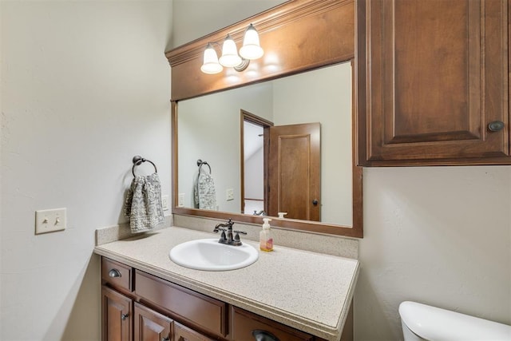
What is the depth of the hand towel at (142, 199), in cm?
149.1
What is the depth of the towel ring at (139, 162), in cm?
156.0
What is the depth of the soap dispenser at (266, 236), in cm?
124.2
